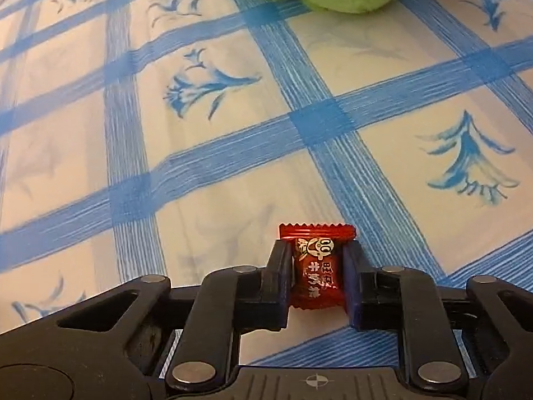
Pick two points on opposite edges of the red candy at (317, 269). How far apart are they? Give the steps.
Actual size ≈ 2.9 cm
Edge pixels: (317, 224), (317, 308)
Size in pixels = 308 - 224 = 84 px
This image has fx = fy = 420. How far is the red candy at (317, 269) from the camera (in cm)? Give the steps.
Depth = focal length * actual size / size in pixels = 420 * 2.9 / 84 = 14.5 cm
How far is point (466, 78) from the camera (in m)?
0.237
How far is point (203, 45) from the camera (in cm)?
27.6
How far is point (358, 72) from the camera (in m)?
0.246
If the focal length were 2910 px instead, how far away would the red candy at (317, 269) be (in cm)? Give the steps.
Depth = focal length * actual size / size in pixels = 2910 * 2.9 / 84 = 100.5 cm
